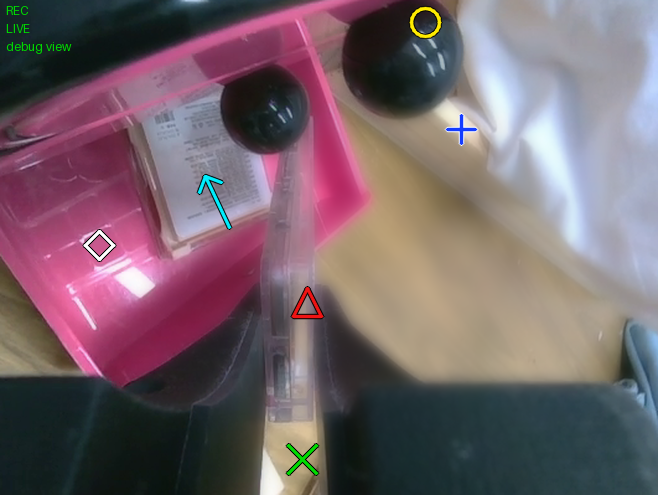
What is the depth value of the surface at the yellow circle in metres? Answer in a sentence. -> Looking through the camera, the surface at the yellow circle is about 0.112 metres away.
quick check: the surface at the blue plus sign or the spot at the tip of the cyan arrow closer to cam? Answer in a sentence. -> Comparing the surface at the blue plus sign with the spot at the tip of the cyan arrow, the nearer to the camera is the spot at the tip of the cyan arrow.
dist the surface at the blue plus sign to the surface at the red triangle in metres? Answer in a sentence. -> Measured in 3D, the distance from the surface at the blue plus sign to the surface at the red triangle is 0.256 metres.
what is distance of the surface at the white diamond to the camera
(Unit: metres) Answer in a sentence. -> The distance from the camera to the surface at the white diamond is 0.204 metres.
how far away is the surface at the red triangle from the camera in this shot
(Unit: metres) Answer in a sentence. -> The surface at the red triangle appears at a camera distance of 0.114 metres.
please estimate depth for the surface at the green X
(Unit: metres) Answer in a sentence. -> The distance from the camera to the surface at the green X is 0.296 metres.
